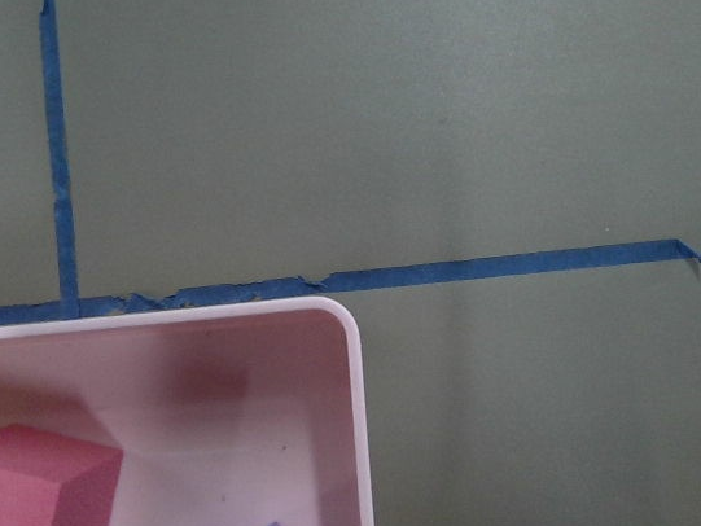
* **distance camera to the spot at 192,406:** 30 cm
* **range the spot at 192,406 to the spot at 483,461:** 15 cm
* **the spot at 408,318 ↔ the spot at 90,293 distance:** 17 cm
